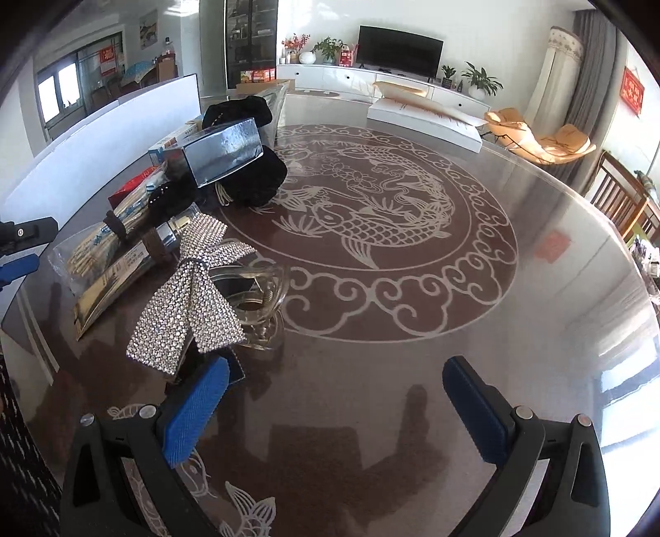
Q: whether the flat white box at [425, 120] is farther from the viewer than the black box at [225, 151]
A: Yes
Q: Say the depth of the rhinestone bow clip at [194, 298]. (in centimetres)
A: Its depth is about 8 centimetres.
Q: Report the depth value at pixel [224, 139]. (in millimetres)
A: Looks like 144 millimetres.
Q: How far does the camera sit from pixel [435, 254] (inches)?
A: About 7 inches from the camera.
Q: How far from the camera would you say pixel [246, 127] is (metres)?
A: The camera is 0.15 metres from pixel [246, 127].
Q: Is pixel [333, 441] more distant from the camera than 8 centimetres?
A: Yes
